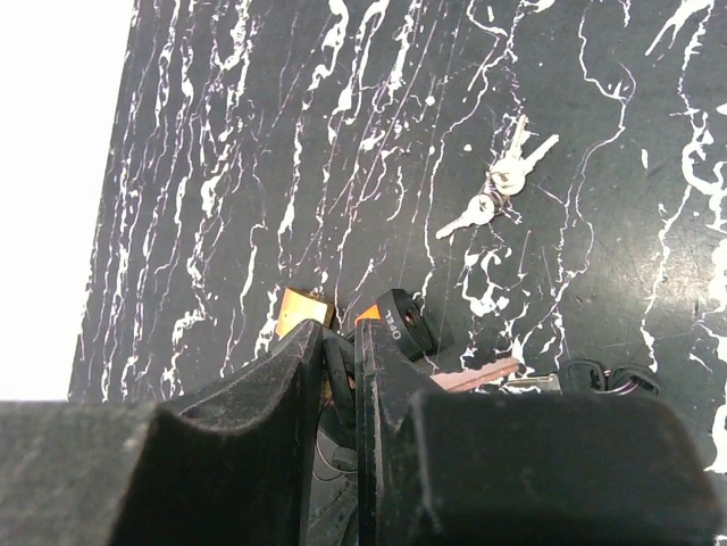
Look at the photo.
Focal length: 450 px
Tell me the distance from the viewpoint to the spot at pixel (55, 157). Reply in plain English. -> Measured from the camera, the spot at pixel (55, 157) is 0.587 metres away.
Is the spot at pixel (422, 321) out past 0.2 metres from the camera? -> yep
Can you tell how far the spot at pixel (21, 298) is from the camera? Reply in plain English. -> From the viewpoint of this photo, the spot at pixel (21, 298) is 0.591 metres away.
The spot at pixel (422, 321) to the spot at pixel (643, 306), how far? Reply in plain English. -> The distance from the spot at pixel (422, 321) to the spot at pixel (643, 306) is 0.128 metres.
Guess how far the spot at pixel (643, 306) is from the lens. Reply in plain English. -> Measured from the camera, the spot at pixel (643, 306) is 0.228 metres away.
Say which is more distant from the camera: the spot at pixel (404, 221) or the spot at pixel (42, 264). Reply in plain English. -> Of the spot at pixel (404, 221) and the spot at pixel (42, 264), the more remote from the camera is the spot at pixel (42, 264).
